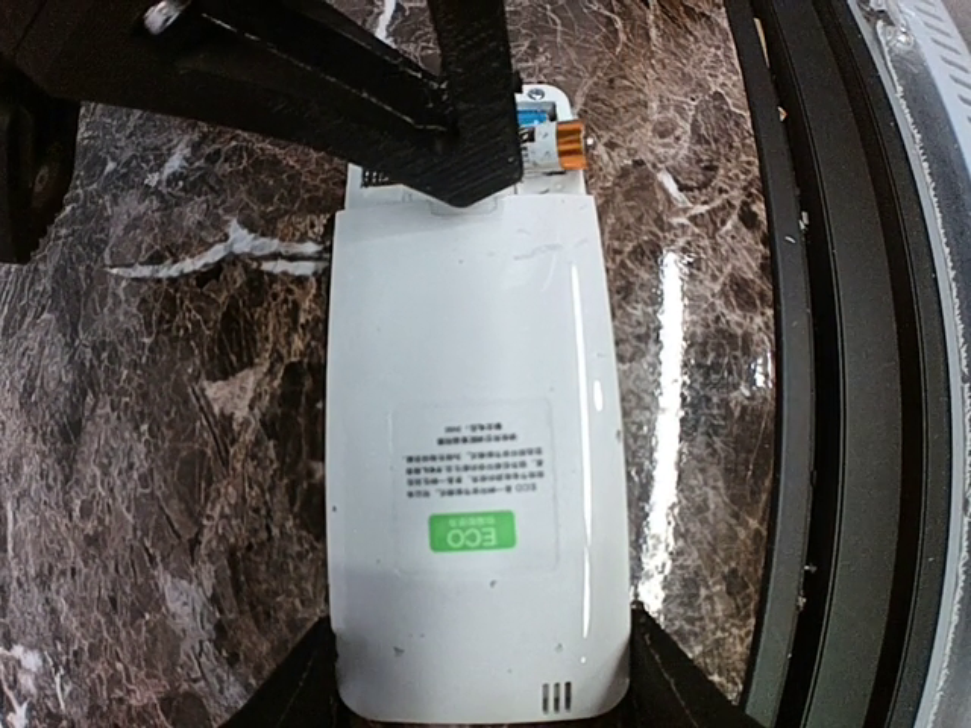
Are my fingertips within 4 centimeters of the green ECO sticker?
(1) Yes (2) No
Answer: (1) Yes
